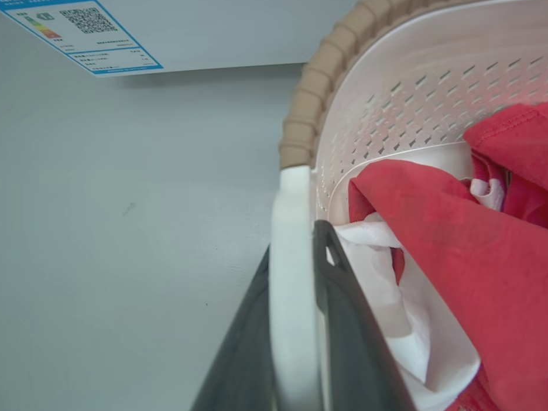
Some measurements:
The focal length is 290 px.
Query: Along the viewing direction, how far away is the surface at (88, 221)?
(A) 189.5 centimeters (B) 52.8 centimeters (C) 100.0 centimeters (D) 27.9 centimeters
Result: D
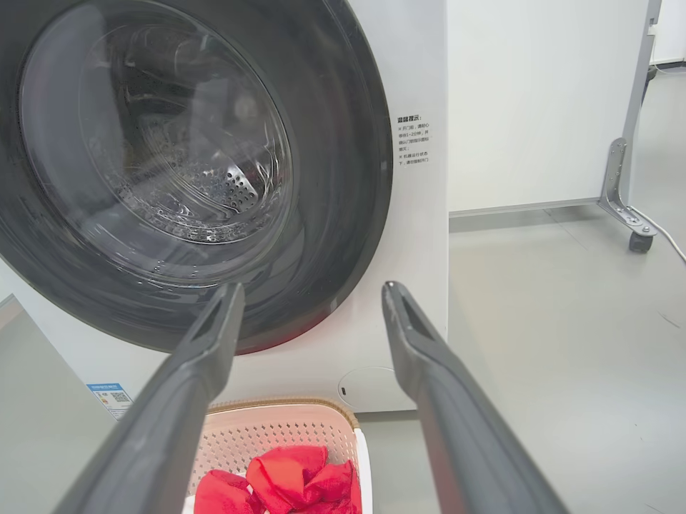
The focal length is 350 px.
Query: Along the viewing direction, how far away is the surface at (81, 327)?
(A) 49.2 centimeters (B) 25.6 centimeters
Result: A
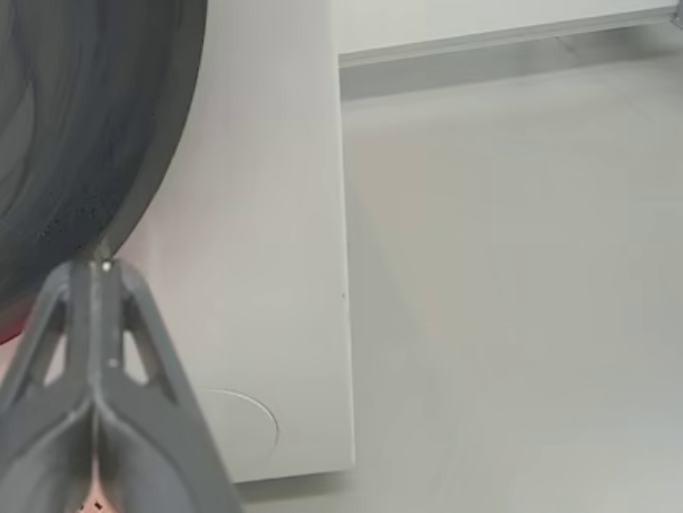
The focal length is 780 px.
Query: Along the viewing direction, how far away is the surface at (499, 67)?
(A) 78.0 centimeters (B) 32.1 centimeters (C) 121.6 centimeters (D) 50.1 centimeters
Result: C
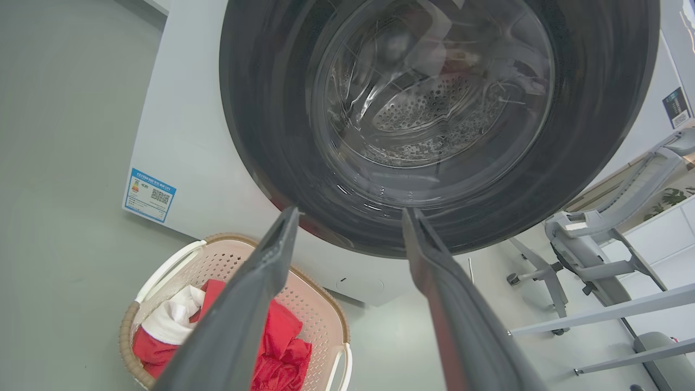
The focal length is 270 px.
Query: Along the viewing direction, how far away is the surface at (140, 45)?
(A) 36.4 centimeters (B) 76.6 centimeters (C) 17.3 centimeters (D) 8.2 centimeters
Result: B
